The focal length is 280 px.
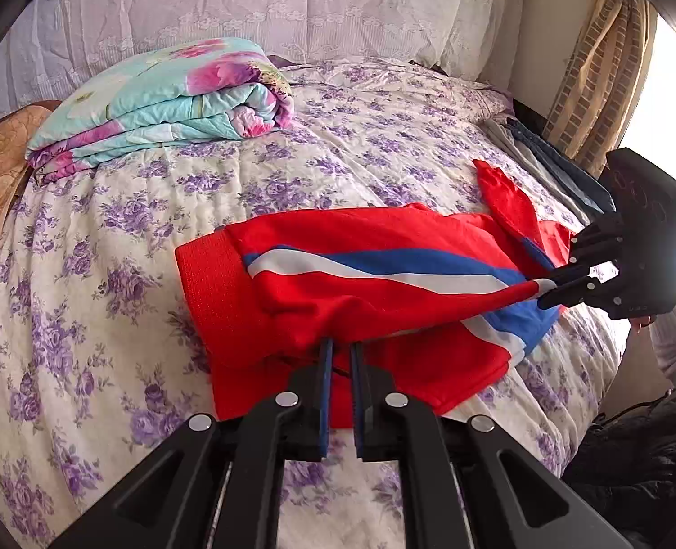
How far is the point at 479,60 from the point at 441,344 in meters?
1.132

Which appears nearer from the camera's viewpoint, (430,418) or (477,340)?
(430,418)

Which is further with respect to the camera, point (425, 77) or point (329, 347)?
point (425, 77)

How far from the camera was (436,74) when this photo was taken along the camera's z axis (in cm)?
70.2

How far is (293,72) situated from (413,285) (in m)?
0.729

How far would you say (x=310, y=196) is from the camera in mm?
277

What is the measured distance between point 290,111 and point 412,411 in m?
0.412

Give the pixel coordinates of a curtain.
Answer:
(598, 74)

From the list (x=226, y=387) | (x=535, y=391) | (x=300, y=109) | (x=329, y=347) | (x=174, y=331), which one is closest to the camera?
(x=329, y=347)

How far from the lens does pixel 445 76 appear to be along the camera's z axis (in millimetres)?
736

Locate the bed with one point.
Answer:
[94,252]

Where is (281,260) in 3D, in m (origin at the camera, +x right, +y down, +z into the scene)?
(-0.028, -0.007, 0.136)

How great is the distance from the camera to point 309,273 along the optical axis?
13.6 cm

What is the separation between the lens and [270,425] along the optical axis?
6.6 centimetres

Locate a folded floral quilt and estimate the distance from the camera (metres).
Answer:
(161,100), 0.263 metres

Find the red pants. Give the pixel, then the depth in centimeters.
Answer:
[341,271], 14.9 centimeters

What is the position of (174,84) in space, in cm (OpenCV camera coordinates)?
(-21.9, -25.6, 25.7)

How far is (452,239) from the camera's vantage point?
21.9cm

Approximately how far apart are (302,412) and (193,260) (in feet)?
0.348

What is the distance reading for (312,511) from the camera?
0.350ft

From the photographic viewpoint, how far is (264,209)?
260 mm
